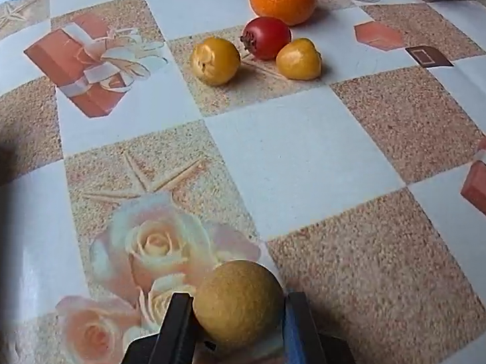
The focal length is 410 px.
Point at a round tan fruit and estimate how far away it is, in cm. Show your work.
Pixel: (237, 304)
Edges: (202, 327), (274, 277)
Size in the image = √((274 − 202)² + (327 − 277)²) = 88 px
True size ≈ 2.5 cm
Distance from the camera = focal length × true size / size in the image = 410 × 2.5 / 88 = 11.6 cm
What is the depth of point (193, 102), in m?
0.184
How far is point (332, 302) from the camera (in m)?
0.132
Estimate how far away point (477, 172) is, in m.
0.164
